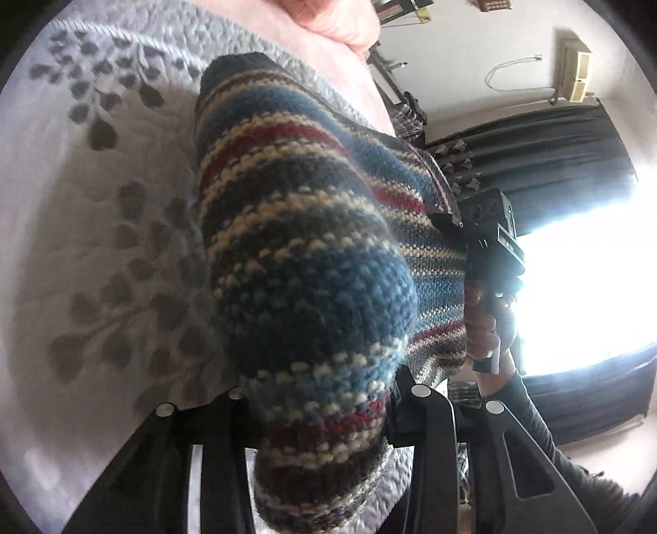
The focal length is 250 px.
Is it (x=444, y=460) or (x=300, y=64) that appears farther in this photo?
(x=300, y=64)

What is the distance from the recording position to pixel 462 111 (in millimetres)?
1867

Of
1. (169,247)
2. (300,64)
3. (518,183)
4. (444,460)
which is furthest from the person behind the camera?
(518,183)

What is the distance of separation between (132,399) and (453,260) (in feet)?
0.705

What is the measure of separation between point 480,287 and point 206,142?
0.261 m

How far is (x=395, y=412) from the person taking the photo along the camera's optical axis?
0.075 meters

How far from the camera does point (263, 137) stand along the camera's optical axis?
74 mm

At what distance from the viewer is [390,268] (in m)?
0.077

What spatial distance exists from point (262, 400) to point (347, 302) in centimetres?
3.8

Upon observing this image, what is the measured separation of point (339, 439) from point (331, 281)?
0.153 feet

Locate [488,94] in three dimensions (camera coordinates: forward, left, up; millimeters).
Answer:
(1558, -1538, 1768)

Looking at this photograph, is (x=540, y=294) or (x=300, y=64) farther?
(x=540, y=294)

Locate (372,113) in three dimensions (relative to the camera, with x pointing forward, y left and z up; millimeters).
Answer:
(564, -115, 440)

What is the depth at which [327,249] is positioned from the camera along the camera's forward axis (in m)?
0.068

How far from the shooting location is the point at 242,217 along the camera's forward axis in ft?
0.227

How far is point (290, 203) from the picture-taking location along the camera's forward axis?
0.228ft

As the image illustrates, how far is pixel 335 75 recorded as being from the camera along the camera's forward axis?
1.416 ft
